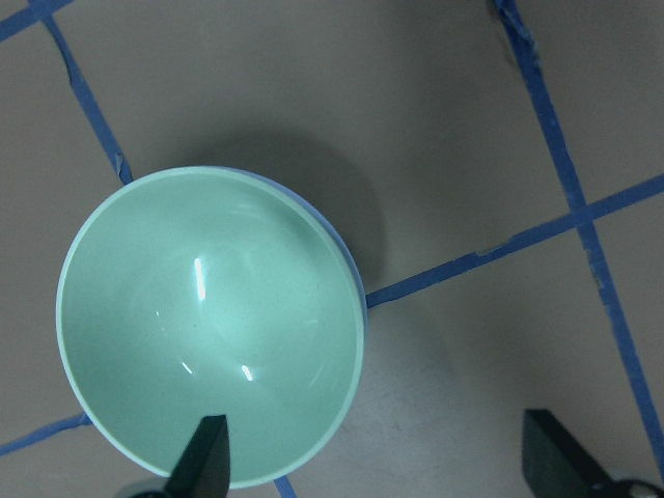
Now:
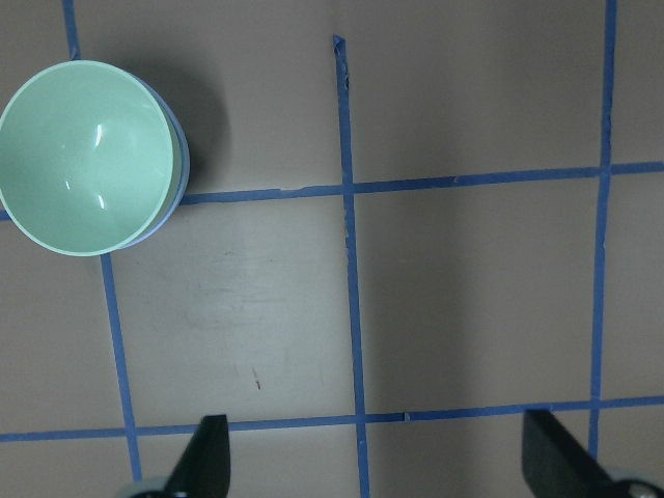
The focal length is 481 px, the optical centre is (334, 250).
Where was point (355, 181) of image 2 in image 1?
[589, 200]
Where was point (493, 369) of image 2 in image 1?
out of view
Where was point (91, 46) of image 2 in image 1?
[142, 144]
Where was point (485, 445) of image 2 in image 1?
out of view
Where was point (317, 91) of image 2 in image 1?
[492, 86]
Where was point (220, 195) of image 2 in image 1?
[389, 291]
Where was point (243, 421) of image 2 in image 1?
out of view
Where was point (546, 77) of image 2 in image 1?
out of view
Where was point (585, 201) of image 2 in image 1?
out of view
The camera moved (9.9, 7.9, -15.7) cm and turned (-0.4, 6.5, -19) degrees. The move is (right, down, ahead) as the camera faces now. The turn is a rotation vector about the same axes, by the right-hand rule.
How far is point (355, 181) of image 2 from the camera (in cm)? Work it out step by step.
Same point in image 1: (589, 200)
Lens distortion: small
With the camera's turn undone = (589, 200) rotated by (0.4, -6.5, 19) degrees = (526, 272)
Parallax in x = 526 − 355 = 171 px
Pixels from centre = 526 − 334 = 192 px
Depth = (focal length × move right − pixels from centre × move ahead) ÷ parallax = (481 × 9.9 − 192 × (-15.7)) ÷ 171 = (4761.9 − (-3014.4)) ÷ 171 = 7776.3 ÷ 171 = 45.5 cm
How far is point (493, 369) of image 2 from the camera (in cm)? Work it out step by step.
Same point in image 1: out of view, so can't triangulate
Depth ≈ 48.4 cm
